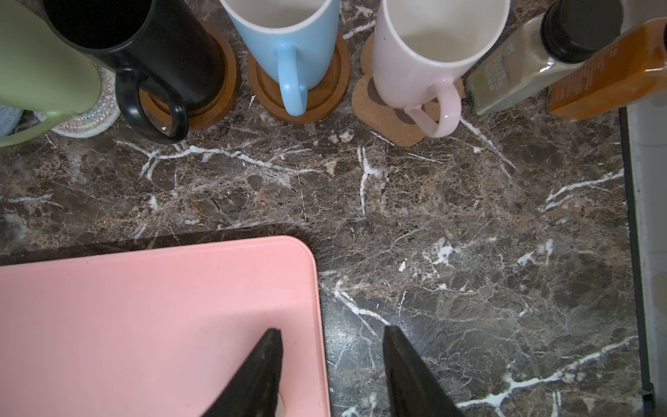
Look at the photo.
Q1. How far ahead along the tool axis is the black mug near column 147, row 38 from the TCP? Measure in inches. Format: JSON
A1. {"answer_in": 5.0}

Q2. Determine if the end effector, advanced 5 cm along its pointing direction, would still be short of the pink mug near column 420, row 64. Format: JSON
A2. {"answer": true}

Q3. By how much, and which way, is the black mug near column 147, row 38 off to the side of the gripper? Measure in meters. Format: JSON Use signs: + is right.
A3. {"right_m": -0.123}

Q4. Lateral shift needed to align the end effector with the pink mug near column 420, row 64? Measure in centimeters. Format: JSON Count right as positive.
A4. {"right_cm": 5.9}

